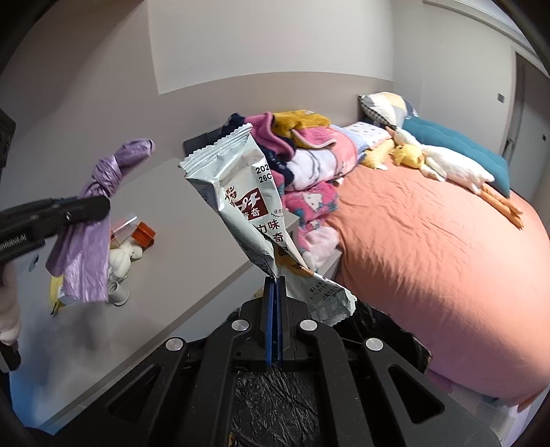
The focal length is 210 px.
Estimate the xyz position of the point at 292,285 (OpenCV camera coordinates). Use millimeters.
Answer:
(10, 33, 127)

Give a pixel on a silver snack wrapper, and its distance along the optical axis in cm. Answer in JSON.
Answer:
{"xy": [248, 206], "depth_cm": 10.7}

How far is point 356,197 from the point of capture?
0.844 m

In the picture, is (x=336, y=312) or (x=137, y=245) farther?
(x=137, y=245)

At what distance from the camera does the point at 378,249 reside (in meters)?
0.660

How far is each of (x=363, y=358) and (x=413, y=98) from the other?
2.767 m

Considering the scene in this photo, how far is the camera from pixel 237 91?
64.1 cm

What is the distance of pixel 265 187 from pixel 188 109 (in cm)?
63.3

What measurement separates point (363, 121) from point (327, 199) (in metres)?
1.244

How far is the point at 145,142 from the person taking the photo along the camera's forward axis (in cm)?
13.8

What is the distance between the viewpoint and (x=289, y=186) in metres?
0.654

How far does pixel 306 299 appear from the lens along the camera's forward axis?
0.128m

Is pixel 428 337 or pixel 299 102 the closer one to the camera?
pixel 428 337

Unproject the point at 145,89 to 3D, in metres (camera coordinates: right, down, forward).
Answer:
(-0.369, -0.403, 0.411)

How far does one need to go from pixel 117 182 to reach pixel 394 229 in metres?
0.816

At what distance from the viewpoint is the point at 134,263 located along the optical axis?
0.295m

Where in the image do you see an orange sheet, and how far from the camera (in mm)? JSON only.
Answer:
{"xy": [430, 241], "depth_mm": 656}

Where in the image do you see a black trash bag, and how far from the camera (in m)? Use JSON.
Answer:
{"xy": [275, 402], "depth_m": 0.358}

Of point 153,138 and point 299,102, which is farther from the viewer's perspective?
point 299,102

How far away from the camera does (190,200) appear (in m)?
0.411
